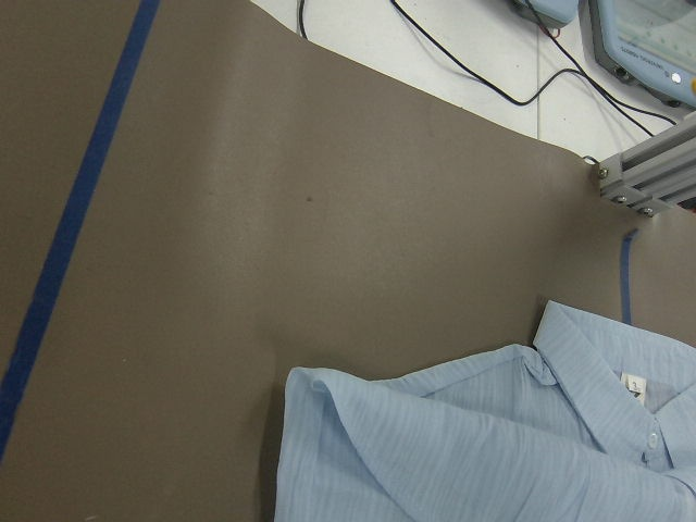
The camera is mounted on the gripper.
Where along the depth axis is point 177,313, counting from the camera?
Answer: Roughly 260 millimeters
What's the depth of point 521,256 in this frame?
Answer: Roughly 373 millimeters
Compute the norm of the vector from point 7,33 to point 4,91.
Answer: Roughly 35 millimeters
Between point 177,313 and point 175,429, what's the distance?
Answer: Roughly 57 millimeters
